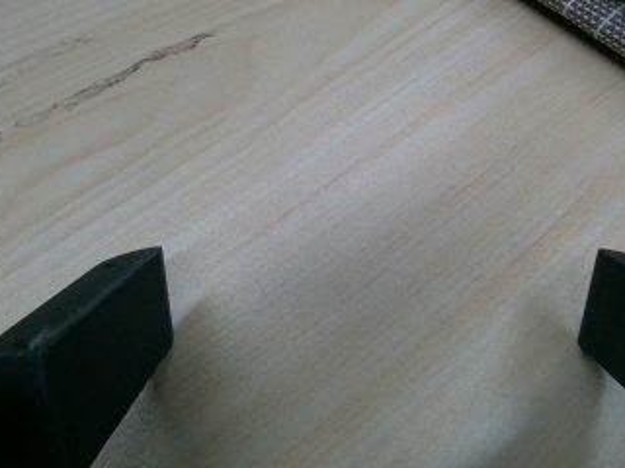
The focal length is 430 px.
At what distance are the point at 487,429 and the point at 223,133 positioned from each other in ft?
0.34

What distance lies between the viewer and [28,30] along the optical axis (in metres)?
0.15

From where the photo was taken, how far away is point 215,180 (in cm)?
11.9

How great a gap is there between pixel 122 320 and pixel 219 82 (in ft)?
0.29

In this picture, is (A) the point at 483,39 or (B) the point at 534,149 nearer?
(B) the point at 534,149

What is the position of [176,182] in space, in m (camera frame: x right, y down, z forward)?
(-0.037, -0.014, 0.119)

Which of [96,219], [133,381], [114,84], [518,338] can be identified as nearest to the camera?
[133,381]

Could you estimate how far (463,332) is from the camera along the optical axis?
0.315 ft

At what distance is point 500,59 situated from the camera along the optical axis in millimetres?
134

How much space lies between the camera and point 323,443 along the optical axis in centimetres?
8.8

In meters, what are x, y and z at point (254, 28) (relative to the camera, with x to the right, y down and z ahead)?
(-0.019, -0.070, 0.146)

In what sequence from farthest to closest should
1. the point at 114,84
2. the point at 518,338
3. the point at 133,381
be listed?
the point at 114,84 > the point at 518,338 > the point at 133,381

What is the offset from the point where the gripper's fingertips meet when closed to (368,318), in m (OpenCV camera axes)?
(-0.003, 0.012, -0.014)

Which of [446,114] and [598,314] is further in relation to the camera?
[446,114]

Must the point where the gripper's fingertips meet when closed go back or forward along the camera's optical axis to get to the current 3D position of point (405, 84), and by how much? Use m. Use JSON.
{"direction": "forward", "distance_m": 0.018}

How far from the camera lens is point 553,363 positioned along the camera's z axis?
9.2cm

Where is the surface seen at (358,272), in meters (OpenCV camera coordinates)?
(0.011, 0.009, 0.104)

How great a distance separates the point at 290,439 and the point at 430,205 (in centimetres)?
6.6

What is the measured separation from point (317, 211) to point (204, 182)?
33 millimetres

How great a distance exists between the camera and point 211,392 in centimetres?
9.4

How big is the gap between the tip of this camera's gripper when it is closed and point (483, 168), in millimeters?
41

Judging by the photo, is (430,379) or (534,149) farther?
(534,149)

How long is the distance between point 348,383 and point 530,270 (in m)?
0.05

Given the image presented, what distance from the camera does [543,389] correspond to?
0.294ft

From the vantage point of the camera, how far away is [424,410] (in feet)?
0.29

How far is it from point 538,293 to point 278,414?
0.219 feet

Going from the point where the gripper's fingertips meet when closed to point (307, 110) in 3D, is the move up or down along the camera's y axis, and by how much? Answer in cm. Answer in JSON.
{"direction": "up", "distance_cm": 4.5}
